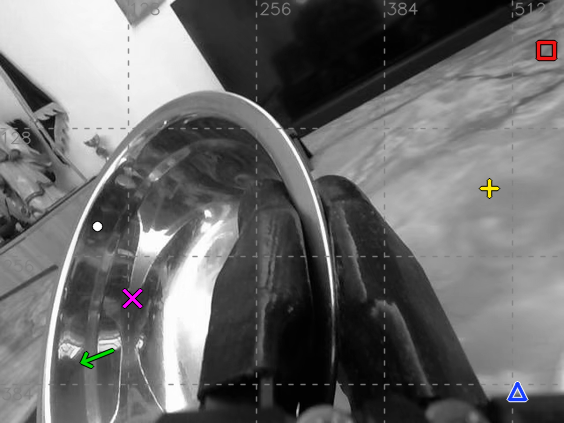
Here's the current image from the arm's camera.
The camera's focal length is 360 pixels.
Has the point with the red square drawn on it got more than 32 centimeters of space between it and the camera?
yes
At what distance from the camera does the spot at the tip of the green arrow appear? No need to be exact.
16 centimeters
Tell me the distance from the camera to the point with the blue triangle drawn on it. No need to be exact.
16 centimeters
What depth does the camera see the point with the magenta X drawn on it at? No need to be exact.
17 centimeters
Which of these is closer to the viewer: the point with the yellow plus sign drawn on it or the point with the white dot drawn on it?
the point with the white dot drawn on it
